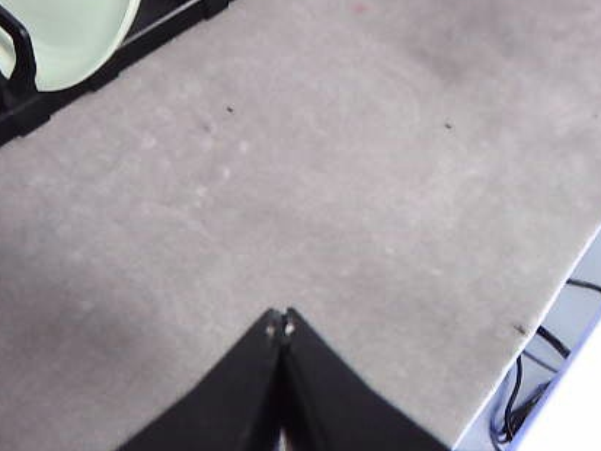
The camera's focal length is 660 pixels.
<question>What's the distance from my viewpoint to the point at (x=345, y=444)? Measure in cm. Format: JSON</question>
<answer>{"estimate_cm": 8.2}</answer>
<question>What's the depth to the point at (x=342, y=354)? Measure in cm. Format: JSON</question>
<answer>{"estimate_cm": 40.1}</answer>
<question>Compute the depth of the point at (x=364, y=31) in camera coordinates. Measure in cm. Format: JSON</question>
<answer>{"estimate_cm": 53.6}</answer>
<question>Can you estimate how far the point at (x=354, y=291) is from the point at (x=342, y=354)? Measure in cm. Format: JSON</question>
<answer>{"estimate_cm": 4.2}</answer>
